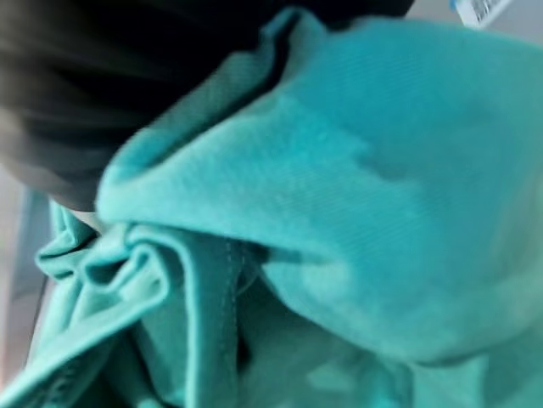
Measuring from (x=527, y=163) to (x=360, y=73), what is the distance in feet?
0.147

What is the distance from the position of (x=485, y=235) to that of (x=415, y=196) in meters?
0.024

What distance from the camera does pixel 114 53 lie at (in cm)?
5.2

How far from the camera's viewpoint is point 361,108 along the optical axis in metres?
0.057

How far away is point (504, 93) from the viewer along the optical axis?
0.191ft

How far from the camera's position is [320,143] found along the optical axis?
54 mm

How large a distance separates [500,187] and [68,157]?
9.9cm

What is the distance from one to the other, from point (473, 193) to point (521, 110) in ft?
0.070

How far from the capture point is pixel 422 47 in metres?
0.055

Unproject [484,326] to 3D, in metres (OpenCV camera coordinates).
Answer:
(0.059, 0.029, 0.070)

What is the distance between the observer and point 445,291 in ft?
0.208

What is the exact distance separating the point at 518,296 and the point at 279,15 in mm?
94

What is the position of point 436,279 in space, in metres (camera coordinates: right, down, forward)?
(0.041, 0.014, 0.062)

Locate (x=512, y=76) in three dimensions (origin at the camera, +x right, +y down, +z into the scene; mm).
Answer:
(55, -31, 58)

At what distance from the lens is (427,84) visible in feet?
0.185

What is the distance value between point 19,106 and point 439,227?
8.8 centimetres

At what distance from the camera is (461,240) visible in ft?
0.197

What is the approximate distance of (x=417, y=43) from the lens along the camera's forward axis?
55mm
